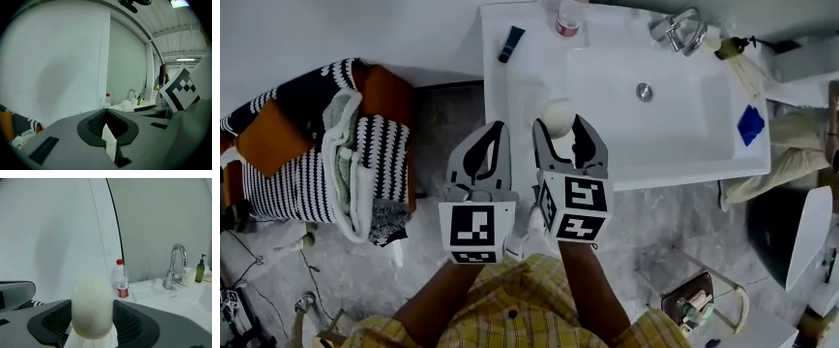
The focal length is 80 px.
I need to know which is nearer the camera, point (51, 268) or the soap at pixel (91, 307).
the soap at pixel (91, 307)
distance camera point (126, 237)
about 62.4cm
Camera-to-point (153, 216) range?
about 58.0cm
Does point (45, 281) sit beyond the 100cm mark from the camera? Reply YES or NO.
NO
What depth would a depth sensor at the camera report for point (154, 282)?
about 49.6cm
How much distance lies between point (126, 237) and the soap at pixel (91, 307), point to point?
about 62.5cm
